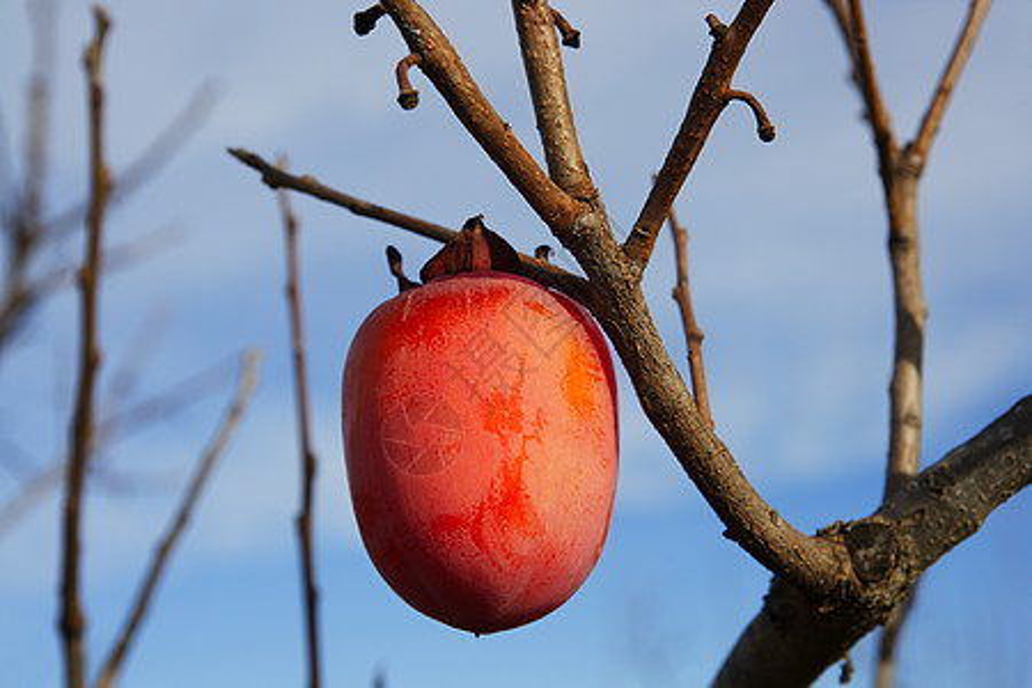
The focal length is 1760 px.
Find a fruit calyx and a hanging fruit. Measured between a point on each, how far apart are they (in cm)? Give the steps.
Fruit calyx: at (471, 253), depth: about 38.3 cm
Hanging fruit: at (480, 439), depth: about 34.9 cm
Gap across the image: about 3.9 cm
Depth gap = 38.3 - 34.9 = 3.4 cm
Distance = sqrt(gap across the image^2 + depth gap^2) = sqrt(3.9^2 + 3.4^2) = 5.2 cm
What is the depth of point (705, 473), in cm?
35.9
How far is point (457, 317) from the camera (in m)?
0.356
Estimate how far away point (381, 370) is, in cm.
35.9
